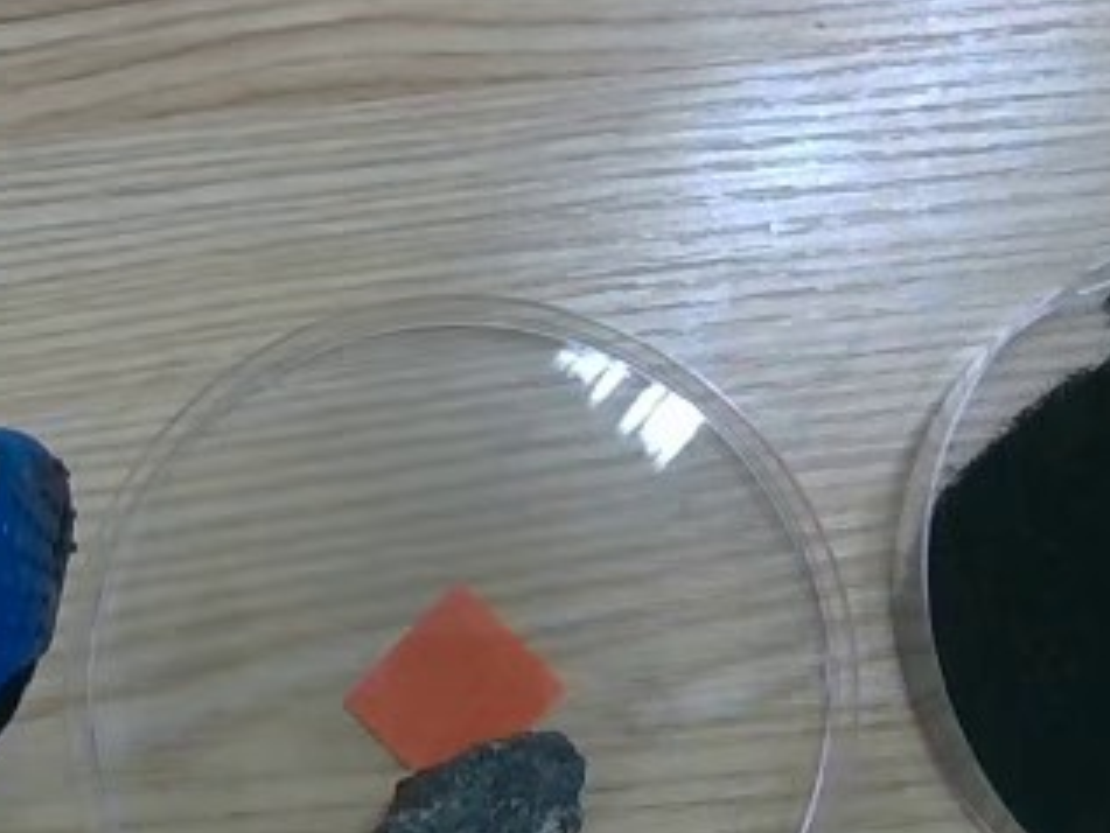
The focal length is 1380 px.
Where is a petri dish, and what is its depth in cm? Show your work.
Location: (404, 456)
Edges: (78, 693), (852, 693)
Size in the image = 852 - 78 = 774 px
Actual size ≈ 9.5 cm
Depth = focal length · actual size / size in the image = 1380 · 9.5 / 774 = 16.9 cm
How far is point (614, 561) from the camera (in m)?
0.17
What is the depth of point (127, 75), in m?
0.18
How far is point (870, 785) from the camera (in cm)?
16.9
